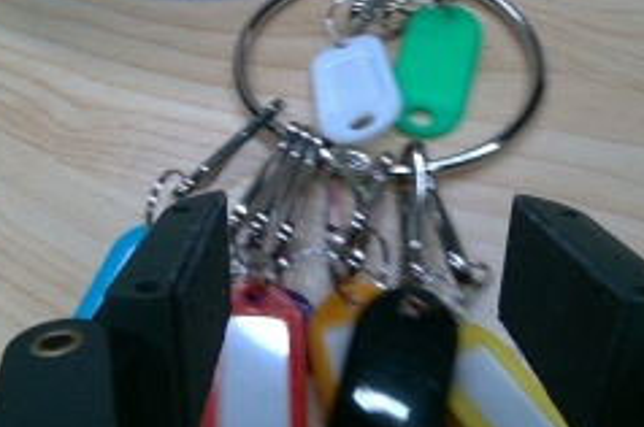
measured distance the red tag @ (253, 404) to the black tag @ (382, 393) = 1.0 in
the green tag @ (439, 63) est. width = 0.9 in
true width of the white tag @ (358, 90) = 0.9 in
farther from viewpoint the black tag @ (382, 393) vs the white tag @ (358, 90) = The white tag
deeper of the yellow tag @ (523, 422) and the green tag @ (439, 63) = The green tag
